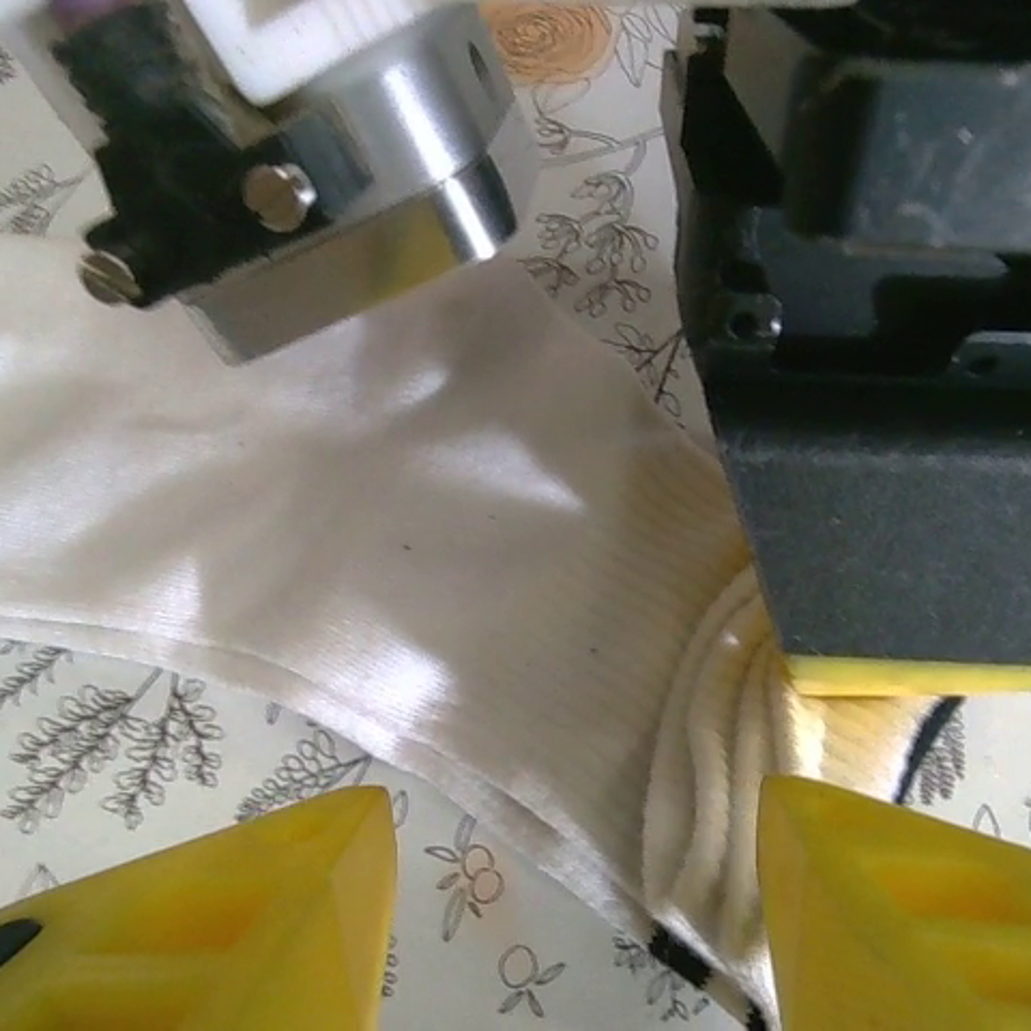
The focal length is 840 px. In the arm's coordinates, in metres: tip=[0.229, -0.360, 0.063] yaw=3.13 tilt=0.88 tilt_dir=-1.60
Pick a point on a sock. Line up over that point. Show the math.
Sock: pixel (426, 527)
Going straight down, the gripper lands at: (566, 844)
Error right in the picture ≈ -0.025 m
Error up in the picture ≈ 0.056 m
Picture right, in the arm's axes = (cos(yaw), sin(yaw)) = (cos(3.13), sin(3.13)) = (-1.000, 0.012)
Picture up, in the arm's axes = (-sin(yaw), cos(yaw)) = (-0.012, -1.000)
Move = error right · picture right + error up · picture up = -0.025 · (-1.000, 0.012) + 0.056 · (-0.012, -1.000) = (0.024, -0.056) m
Target = tip + move = (0.229, -0.360) + (0.024, -0.056) = (0.253, -0.416) m
Distance to move = √(0.024² + (-0.056)²) = 0.061 m
Lined up before the move (within 0.02 m)? 0.061 ≥ 0.02, so no
